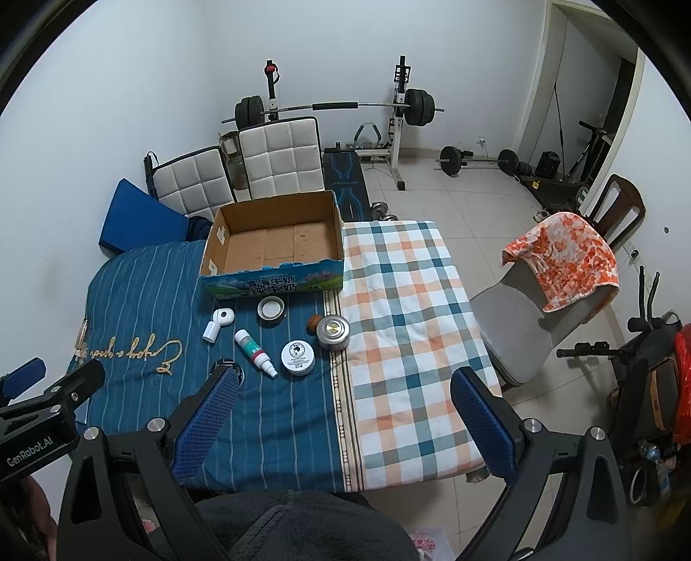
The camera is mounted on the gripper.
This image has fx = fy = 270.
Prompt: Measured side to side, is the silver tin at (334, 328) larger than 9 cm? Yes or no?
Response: No.

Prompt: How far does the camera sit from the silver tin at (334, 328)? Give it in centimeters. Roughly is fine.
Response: 55

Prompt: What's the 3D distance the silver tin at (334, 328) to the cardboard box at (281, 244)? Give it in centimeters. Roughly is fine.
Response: 32

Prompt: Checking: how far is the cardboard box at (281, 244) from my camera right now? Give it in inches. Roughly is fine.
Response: 29

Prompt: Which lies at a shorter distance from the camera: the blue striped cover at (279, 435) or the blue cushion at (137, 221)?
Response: blue striped cover

